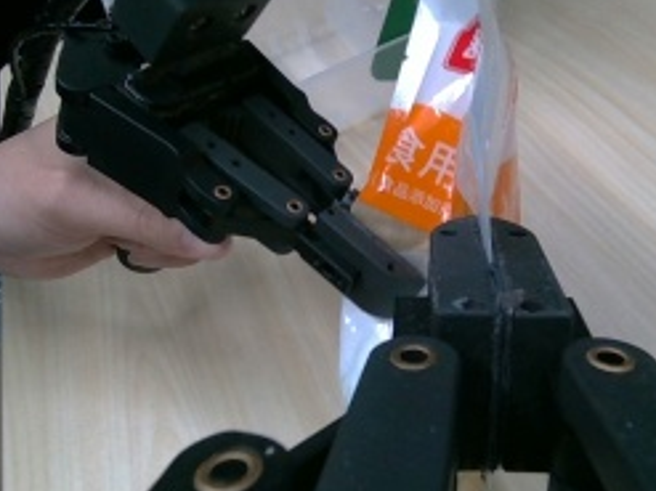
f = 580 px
Looking at this photo, would you say the point at (622, 72) is nearer to the camera than the point at (479, 444)? Write 1 for yes and 0 for no. Answer: 0
Does the point at (373, 388) fall at a range of less than 10 centimetres from the camera? Write 1 for yes and 0 for no. Answer: 1
How far away from the viewer does the point at (203, 17) sit? Say it as you would aloud. Answer: nineteen centimetres
